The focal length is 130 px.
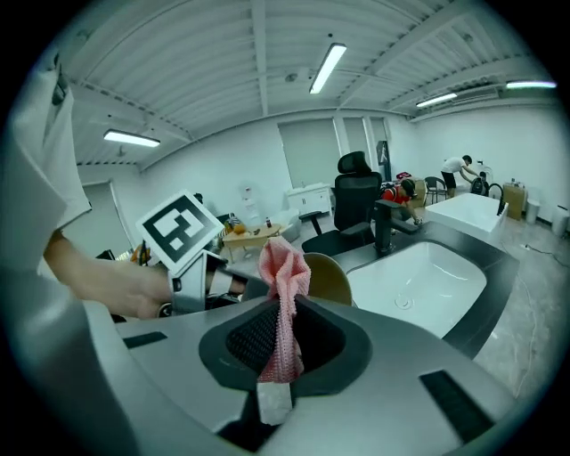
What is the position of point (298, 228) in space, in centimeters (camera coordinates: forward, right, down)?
(244.8, 19.7, -0.7)

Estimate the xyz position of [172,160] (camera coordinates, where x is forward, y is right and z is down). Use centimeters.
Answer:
(263.4, -302.6, -178.4)

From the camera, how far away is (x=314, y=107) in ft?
8.255

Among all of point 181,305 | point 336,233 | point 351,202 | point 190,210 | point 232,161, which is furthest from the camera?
point 232,161

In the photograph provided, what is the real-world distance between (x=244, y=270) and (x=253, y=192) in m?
1.969

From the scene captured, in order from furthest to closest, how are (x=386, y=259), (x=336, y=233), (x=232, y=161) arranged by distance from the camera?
(x=232, y=161), (x=336, y=233), (x=386, y=259)

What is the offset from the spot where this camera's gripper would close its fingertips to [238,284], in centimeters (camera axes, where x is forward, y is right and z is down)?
(2.8, -4.7, 0.8)

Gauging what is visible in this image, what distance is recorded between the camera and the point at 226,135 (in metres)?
2.682

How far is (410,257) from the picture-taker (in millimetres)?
392

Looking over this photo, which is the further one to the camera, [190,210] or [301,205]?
[301,205]

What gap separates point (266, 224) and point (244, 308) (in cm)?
194.6

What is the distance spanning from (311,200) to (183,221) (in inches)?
117.09

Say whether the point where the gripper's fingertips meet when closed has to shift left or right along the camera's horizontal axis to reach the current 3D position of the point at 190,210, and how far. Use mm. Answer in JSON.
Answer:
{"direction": "left", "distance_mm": 89}

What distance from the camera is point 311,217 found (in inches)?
51.25

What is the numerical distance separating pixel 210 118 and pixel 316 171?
2.785 meters

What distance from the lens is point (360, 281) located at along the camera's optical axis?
14.29 inches

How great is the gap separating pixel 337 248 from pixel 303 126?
10.669ft

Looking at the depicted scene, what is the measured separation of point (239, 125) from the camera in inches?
102.09

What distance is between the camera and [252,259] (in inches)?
85.20

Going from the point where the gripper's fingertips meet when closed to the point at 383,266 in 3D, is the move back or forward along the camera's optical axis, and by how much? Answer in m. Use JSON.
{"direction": "forward", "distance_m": 0.287}

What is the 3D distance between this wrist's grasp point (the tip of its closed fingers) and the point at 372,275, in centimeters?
40.6

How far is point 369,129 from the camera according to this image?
2.949 meters

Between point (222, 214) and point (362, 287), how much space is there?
351.3cm

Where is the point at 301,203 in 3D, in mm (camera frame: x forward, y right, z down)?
(2947, 299, -566)

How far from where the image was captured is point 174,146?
7.980ft

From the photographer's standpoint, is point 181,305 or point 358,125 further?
point 358,125

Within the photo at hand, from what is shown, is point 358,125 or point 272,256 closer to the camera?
point 272,256
